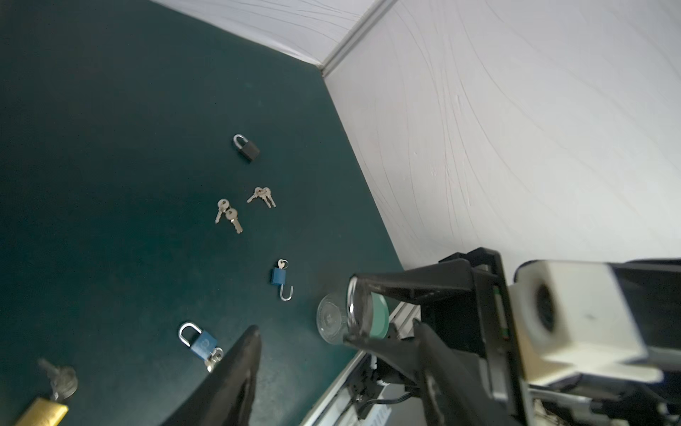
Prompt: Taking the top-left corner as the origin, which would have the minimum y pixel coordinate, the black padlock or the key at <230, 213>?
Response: The black padlock

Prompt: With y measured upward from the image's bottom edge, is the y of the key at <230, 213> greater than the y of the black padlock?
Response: No

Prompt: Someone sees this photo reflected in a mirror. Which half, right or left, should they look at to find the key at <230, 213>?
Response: Right

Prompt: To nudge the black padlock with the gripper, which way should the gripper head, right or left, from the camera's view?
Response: Left

